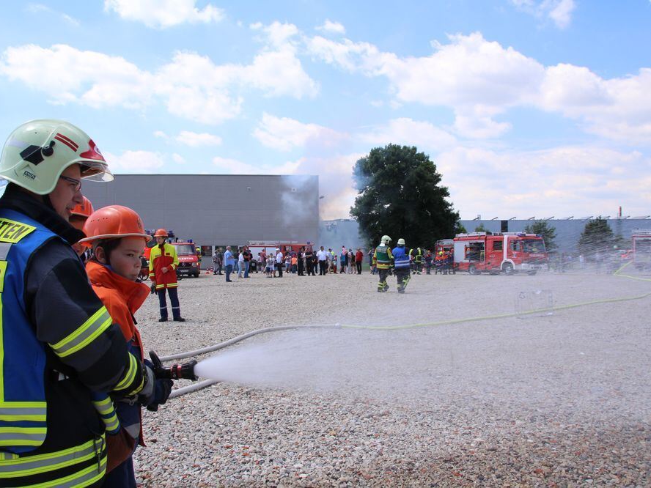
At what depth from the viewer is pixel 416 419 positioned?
414 cm

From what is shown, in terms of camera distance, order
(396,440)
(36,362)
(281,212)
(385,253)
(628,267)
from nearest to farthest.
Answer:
(36,362)
(396,440)
(385,253)
(628,267)
(281,212)

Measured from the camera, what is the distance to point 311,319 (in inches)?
383

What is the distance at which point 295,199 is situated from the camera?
49.0 m

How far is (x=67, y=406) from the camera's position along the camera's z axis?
1.48 meters

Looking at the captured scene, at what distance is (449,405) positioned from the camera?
4.45 meters

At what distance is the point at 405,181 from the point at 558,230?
26.2 metres

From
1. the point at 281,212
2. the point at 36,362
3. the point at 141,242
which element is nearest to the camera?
the point at 36,362

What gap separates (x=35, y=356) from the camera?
139cm

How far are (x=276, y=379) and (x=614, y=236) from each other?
2481cm

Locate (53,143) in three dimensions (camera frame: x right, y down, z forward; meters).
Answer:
(-0.86, -0.32, 1.64)

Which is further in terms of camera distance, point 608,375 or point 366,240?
point 366,240

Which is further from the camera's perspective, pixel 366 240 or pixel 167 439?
pixel 366 240

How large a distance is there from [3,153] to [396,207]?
49.7 meters

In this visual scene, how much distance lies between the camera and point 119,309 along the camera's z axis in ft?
7.13

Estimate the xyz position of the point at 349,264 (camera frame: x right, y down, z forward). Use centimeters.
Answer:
(161, 141, 3506)

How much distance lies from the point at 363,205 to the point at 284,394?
4668cm

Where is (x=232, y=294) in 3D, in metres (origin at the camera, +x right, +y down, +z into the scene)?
(-2.96, 1.59, 16.45)

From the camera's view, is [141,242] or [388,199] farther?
[388,199]

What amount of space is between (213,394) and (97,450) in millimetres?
3526

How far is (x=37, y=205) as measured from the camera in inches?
60.1

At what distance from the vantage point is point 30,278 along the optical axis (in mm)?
1376

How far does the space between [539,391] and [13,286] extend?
4.61m
